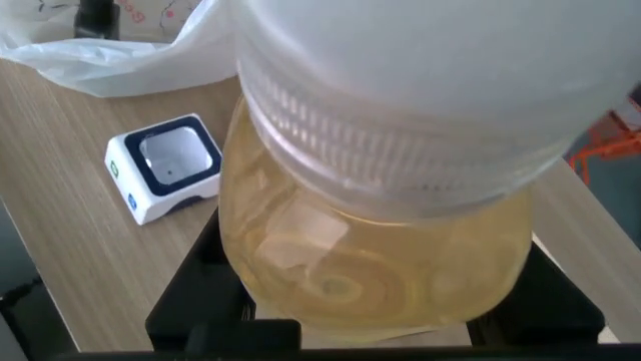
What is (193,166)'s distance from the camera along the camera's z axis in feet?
1.273

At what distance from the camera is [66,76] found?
1.189 ft

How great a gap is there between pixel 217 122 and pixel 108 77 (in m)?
0.162

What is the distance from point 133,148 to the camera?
1.199 feet

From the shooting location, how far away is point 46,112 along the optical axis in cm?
38.6

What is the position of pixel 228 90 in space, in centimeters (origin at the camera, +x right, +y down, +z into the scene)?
(-15.4, -15.1, 55.3)

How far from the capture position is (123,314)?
0.336 m

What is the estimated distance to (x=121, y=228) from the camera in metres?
0.372

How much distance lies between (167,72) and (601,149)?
2.540 metres

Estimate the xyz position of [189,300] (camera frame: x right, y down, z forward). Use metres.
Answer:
(-0.029, 0.027, 0.072)

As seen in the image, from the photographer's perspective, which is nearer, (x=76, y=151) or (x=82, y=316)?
(x=82, y=316)

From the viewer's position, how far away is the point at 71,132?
0.391 meters

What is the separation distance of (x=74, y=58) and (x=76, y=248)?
0.647 feet

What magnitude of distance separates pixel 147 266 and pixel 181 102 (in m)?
0.247

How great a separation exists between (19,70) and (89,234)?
225 mm

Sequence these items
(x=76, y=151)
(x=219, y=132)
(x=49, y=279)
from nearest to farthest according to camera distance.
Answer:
(x=49, y=279) < (x=76, y=151) < (x=219, y=132)

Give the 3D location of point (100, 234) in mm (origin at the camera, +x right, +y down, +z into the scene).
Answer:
(-242, 60, 359)

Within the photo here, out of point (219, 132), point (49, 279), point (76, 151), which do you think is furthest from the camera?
point (219, 132)

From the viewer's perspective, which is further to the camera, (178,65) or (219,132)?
(219,132)

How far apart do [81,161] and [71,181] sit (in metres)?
0.027

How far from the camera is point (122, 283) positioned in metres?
0.348

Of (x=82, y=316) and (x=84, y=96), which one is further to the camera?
(x=84, y=96)

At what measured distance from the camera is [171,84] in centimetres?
45.7
